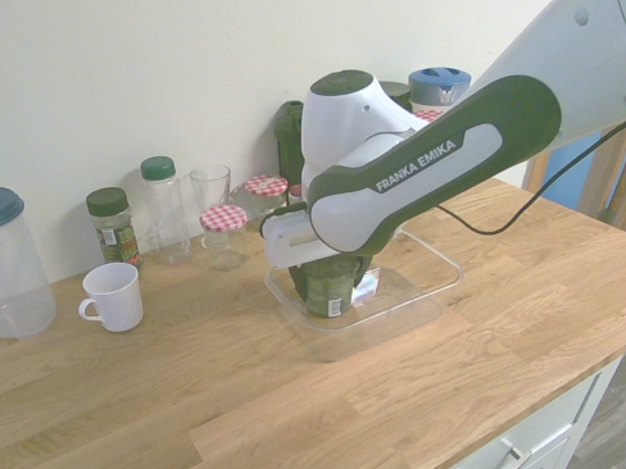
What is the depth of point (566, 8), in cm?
33.4
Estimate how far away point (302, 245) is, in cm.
68.6
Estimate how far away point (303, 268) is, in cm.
73.2
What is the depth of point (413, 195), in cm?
43.1
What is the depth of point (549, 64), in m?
0.34
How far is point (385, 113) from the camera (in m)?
0.52
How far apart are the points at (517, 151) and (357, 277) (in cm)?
42.9
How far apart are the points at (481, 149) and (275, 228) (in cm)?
32.1
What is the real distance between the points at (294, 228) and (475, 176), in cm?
29.7
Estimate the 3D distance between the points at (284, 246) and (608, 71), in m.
0.41
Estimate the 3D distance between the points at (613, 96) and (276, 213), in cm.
38.4
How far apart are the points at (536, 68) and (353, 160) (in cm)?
18.7
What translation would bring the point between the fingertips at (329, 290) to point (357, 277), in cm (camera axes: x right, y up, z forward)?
4.1, 2.0, -2.2
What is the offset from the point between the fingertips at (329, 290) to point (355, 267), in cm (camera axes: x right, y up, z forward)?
3.7, 3.6, -3.0
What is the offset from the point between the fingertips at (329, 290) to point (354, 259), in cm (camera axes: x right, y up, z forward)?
3.5, 4.7, -3.4
